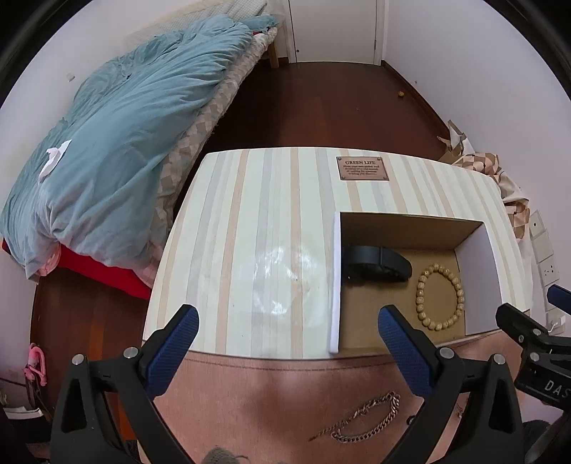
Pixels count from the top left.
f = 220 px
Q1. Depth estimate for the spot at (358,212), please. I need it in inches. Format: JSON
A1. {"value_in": 7.4}

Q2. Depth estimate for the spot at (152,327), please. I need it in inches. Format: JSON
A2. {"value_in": 8.9}

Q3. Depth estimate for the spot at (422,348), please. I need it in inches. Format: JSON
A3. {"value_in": 2.6}

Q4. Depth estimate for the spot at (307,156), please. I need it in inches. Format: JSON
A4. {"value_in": 12.8}

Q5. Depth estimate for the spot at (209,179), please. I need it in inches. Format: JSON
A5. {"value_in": 12.8}

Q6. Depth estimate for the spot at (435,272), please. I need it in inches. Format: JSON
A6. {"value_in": 8.7}

